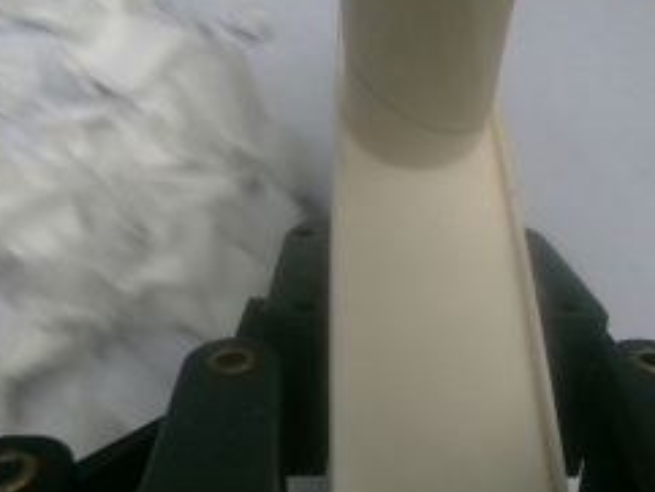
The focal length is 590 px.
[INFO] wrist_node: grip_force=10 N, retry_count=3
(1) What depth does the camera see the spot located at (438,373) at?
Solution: About 7.4 cm
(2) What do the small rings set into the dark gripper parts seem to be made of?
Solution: Brass-coloured metal
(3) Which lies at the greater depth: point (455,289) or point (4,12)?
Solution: Point (4,12)
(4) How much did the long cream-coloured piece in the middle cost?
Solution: I can't tell its price from the photo.
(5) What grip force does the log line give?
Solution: The log line gives a grip force of 10 N.
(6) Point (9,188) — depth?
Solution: About 14.9 cm
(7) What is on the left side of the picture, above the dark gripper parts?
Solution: It is a heap of crumpled white material that looks like paper or cloth.
